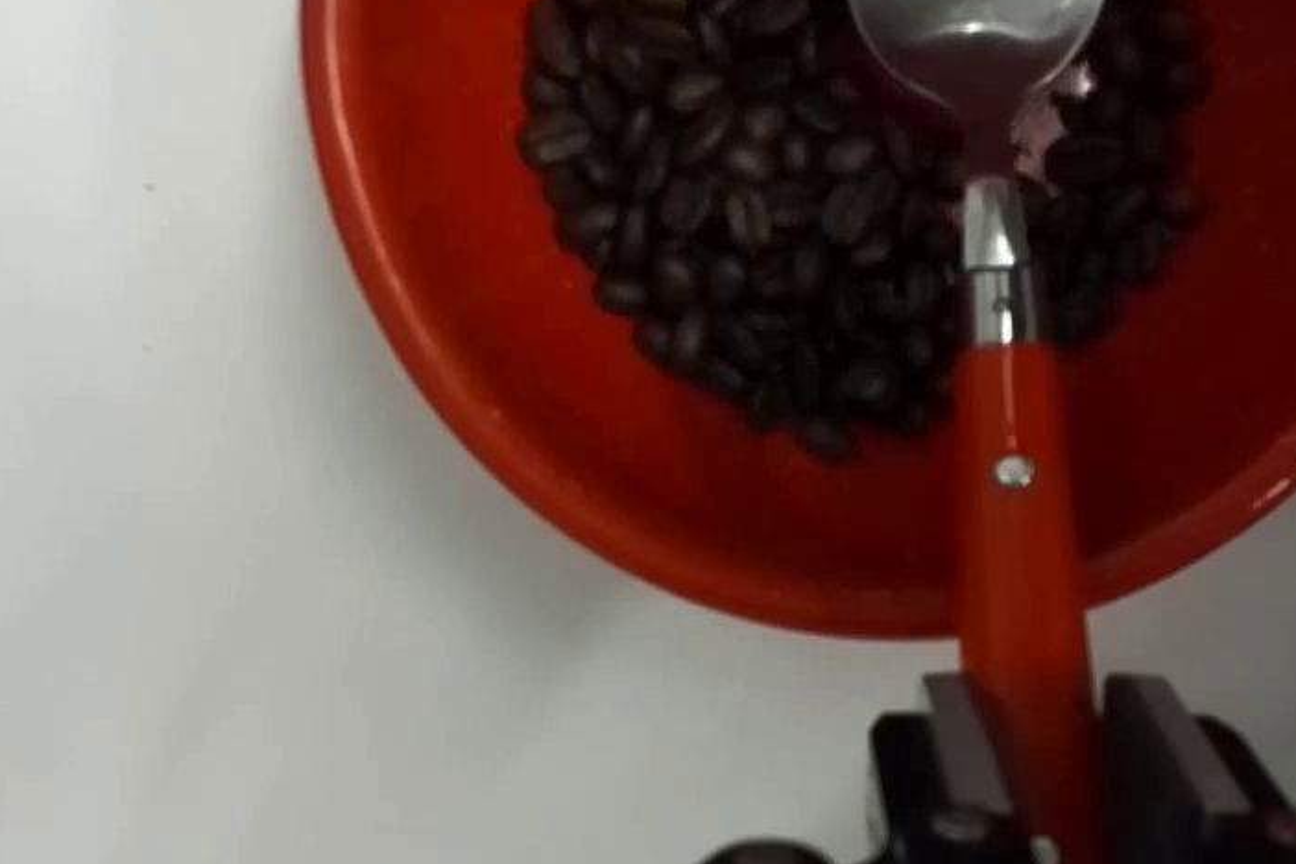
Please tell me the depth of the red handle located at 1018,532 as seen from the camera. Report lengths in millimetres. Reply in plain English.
The red handle located at 1018,532 is at a depth of 172 millimetres.

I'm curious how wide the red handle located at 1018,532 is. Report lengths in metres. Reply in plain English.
A grasp on the red handle located at 1018,532 requires a jaw opening of about 0.016 metres.

